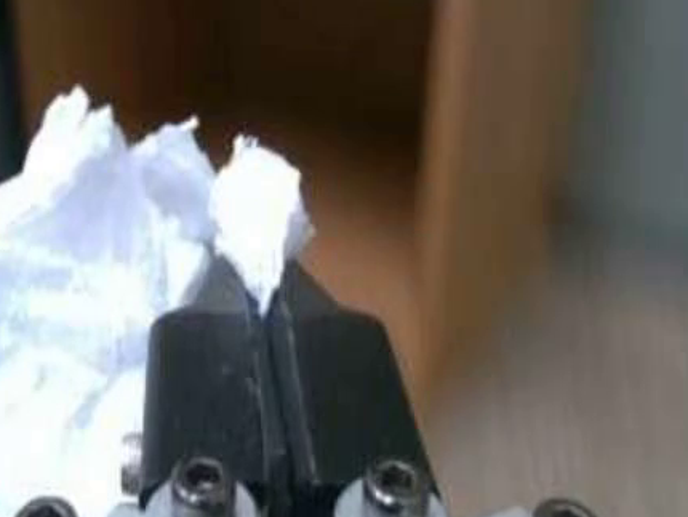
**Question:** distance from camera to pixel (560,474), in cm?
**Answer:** Approximately 61.8 cm.

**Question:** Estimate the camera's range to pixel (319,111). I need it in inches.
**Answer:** Approximately 38.4 in.

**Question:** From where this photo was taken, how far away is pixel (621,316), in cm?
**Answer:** Approximately 79.5 cm.

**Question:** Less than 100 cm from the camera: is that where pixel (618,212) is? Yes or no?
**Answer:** Yes.

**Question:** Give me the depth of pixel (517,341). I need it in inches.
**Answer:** Approximately 29.4 in.

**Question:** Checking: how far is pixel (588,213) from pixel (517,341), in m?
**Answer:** Approximately 0.161 m.

